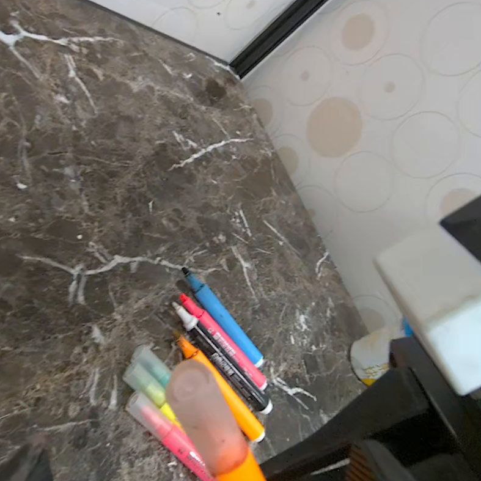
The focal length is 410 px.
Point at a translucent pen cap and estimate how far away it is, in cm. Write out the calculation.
Position in the image: (194, 393)
Edges: (178, 364), (232, 469)
Apparent span = sqrt((232 - 178)**2 + (469 - 364)**2) = 118 px
Real span ~ 3.7 cm
Depth = focal length * real span / apparent span = 410 * 3.7 / 118 = 12.9 cm
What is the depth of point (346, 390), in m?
0.551
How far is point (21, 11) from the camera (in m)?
0.405
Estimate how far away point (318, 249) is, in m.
0.694
